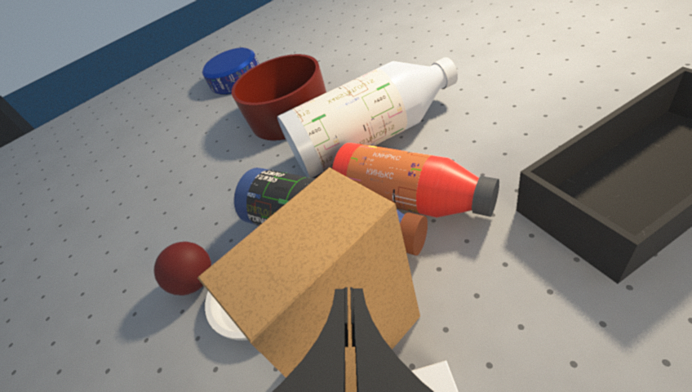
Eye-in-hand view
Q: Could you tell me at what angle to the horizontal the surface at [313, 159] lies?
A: 87°
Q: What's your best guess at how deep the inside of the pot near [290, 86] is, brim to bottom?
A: 5cm
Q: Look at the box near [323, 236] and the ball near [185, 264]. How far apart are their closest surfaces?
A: 10cm
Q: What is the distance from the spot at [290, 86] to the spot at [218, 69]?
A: 12cm
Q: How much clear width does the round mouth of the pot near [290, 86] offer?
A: 10cm
